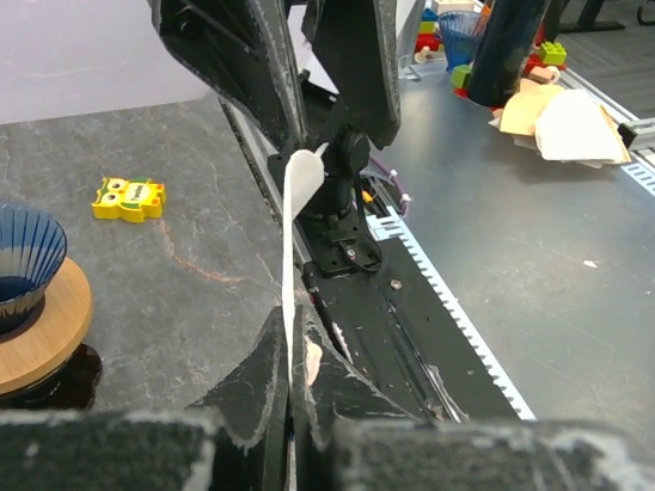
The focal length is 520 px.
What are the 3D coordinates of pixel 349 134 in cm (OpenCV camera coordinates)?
(2.0, -10.1, 47.4)

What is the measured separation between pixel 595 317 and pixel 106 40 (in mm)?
663

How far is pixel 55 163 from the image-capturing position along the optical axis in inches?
23.54

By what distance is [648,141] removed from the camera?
74.1 cm

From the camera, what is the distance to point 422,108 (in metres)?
0.762

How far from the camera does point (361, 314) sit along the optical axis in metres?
0.488

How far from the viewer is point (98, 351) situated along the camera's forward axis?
0.431 meters

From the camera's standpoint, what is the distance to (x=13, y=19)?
60.5 cm

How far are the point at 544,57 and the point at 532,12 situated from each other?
163 millimetres

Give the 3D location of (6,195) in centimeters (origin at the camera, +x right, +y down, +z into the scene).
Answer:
(-35.5, -5.5, 55.2)

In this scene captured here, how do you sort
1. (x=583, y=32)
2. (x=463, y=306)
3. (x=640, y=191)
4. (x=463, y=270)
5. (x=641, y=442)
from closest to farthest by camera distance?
(x=641, y=442) < (x=463, y=306) < (x=463, y=270) < (x=640, y=191) < (x=583, y=32)

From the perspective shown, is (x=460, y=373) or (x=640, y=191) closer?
(x=460, y=373)

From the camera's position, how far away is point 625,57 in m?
2.940

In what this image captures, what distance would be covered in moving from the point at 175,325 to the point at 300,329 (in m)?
0.365

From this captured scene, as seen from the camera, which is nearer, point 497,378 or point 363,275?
point 497,378

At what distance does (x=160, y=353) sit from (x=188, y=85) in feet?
1.461

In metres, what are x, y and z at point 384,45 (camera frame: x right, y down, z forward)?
(0.020, -0.070, 0.183)

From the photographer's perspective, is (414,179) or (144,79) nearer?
(414,179)

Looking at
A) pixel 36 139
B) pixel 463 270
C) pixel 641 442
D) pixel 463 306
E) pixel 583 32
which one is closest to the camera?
pixel 641 442

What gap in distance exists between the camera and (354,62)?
19.7 centimetres

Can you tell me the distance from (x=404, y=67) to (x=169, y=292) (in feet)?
1.842

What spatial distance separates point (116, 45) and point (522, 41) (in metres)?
0.546

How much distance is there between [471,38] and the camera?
815 millimetres
